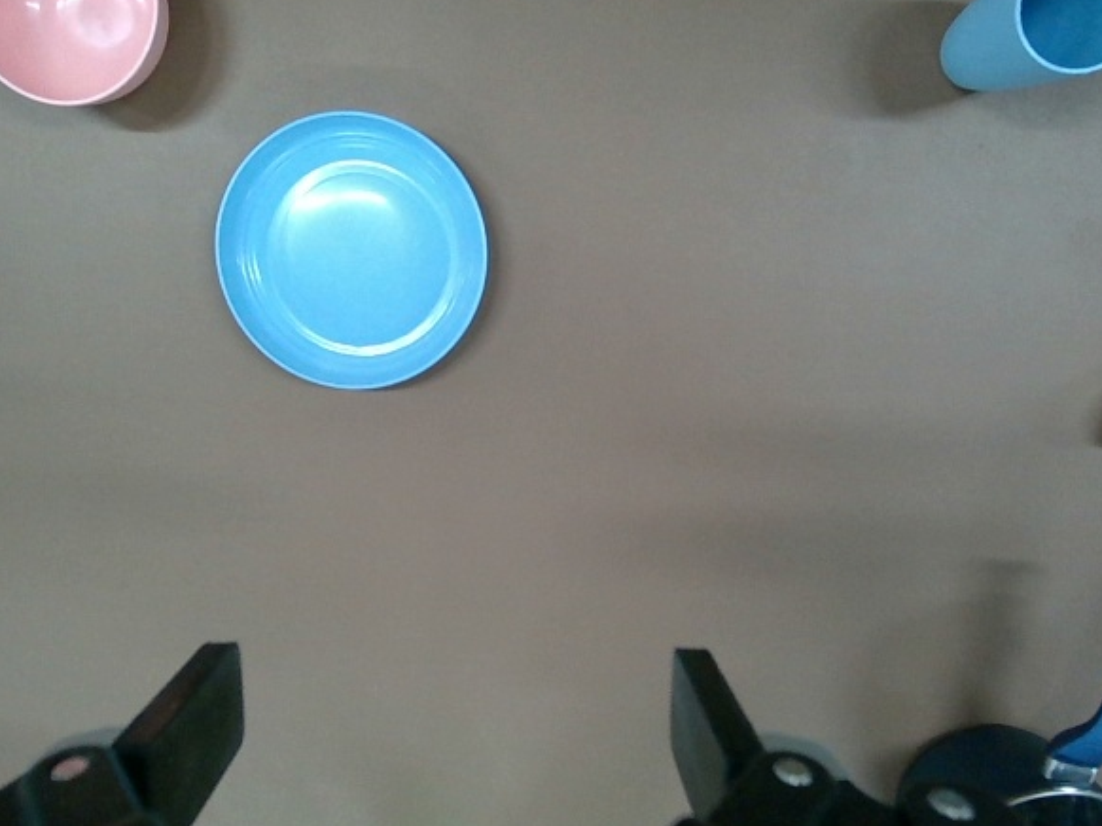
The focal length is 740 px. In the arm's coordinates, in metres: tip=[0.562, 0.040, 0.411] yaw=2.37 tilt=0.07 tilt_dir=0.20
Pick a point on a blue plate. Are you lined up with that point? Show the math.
Blue plate: pixel (349, 220)
Spot straight below the gripper: (512, 385)
Offset right in the image ~ -0.120 m
Offset up in the image ~ 0.126 m
Image right, in the arm's axes = (cos(yaw), sin(yaw)) = (cos(2.37), sin(2.37)) = (-0.717, 0.697)
Image up, in the arm's axes = (-sin(yaw), cos(yaw)) = (-0.697, -0.717)
Move = offset right * image right + offset up * image up = -0.120 * (-0.717, 0.697) + 0.126 * (-0.697, -0.717) = (-0.002, -0.174) m
Target = tip + move = (0.562, 0.040) + (-0.002, -0.174) = (0.560, -0.134) m
Length of the move = sqrt((-0.002)**2 + (-0.174)**2) = 0.174 m
Lined up (within 0.02 m)? 0.174 >= 0.02, so no
